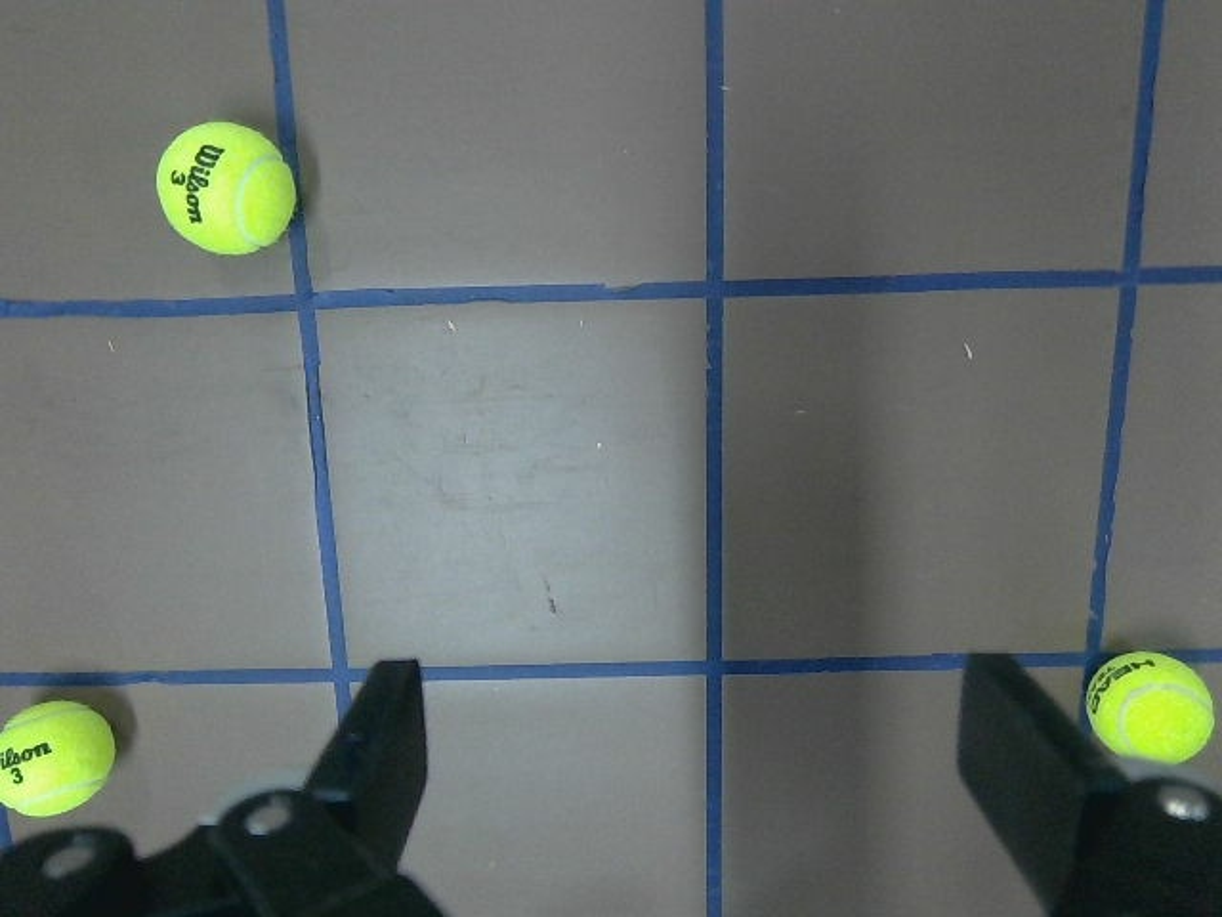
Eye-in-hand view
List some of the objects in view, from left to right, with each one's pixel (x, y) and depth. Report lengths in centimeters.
yellow tennis ball: [54, 757], 52.7 cm
yellow tennis ball: [226, 188], 45.0 cm
yellow tennis ball: [1152, 705], 52.2 cm

